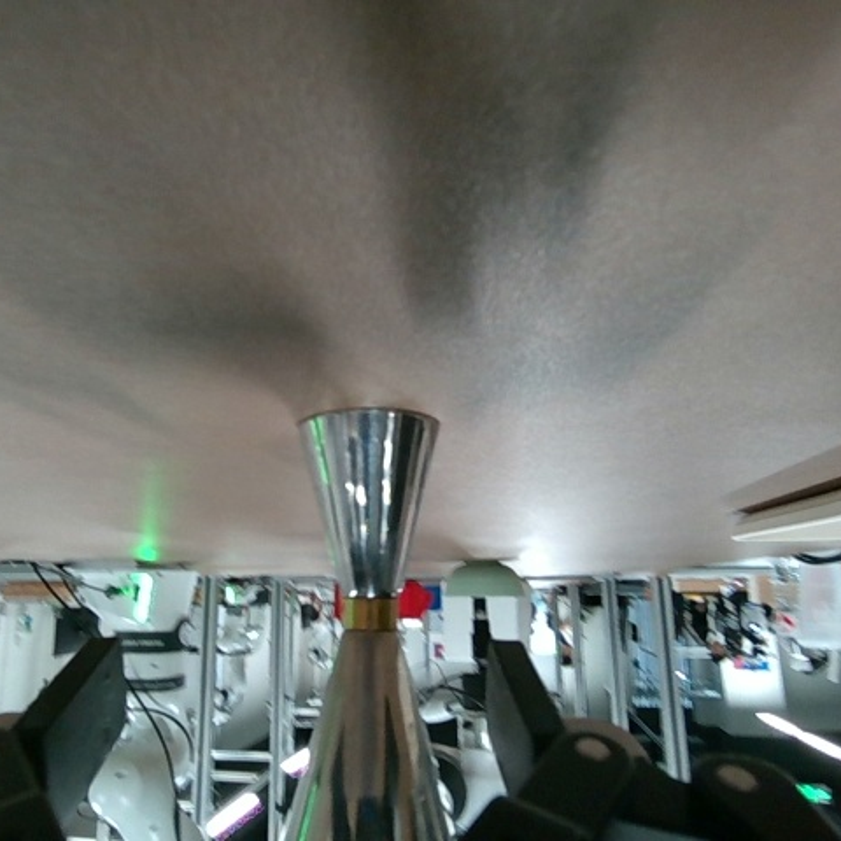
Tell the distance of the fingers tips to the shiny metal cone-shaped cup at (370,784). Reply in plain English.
Around 0.027 m, I'd say.
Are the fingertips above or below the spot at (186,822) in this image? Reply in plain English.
In the image, the fingertips are above the spot at (186,822).
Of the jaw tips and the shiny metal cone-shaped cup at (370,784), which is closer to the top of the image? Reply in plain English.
The jaw tips are closer to the top edge than the shiny metal cone-shaped cup at (370,784).
